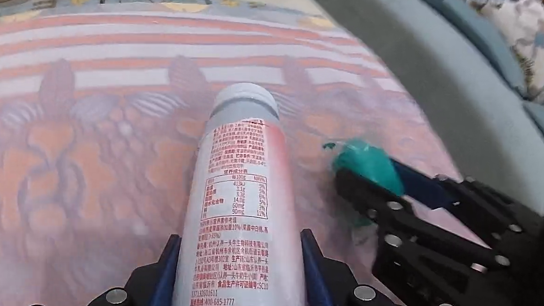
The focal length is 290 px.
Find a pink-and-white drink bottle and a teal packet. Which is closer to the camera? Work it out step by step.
Pink-and-white drink bottle: pixel (238, 233), depth ≈ 9.3 cm
Teal packet: pixel (364, 163), depth ≈ 16.1 cm
Comparison: 9.3 < 16.1
Answer: pink-and-white drink bottle
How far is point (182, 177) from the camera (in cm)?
16.3
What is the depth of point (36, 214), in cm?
12.4
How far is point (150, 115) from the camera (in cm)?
18.2
